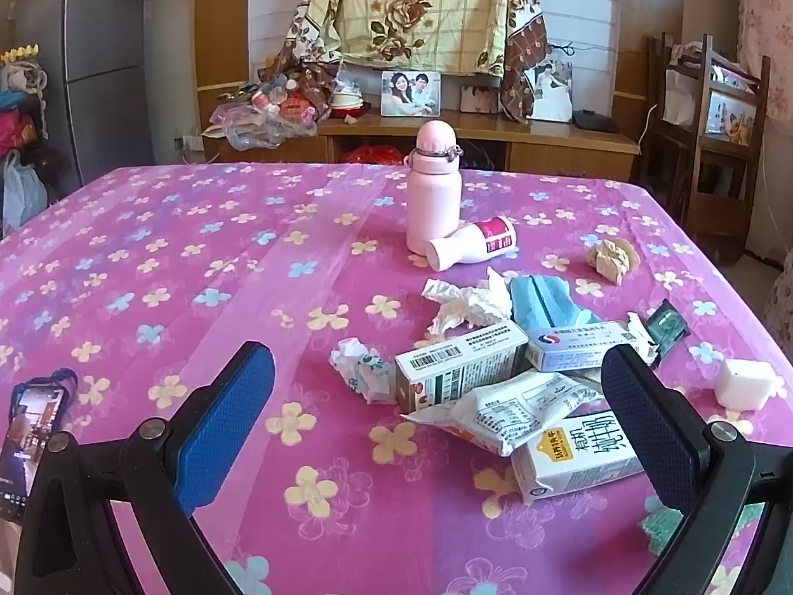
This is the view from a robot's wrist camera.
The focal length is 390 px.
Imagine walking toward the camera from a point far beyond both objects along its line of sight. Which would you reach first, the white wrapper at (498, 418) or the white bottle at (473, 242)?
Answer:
The white bottle.
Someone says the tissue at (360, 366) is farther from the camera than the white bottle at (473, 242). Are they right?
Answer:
No.
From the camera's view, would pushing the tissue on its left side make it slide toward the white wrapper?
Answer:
Yes.
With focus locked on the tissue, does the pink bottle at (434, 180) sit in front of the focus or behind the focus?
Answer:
Behind the focus.
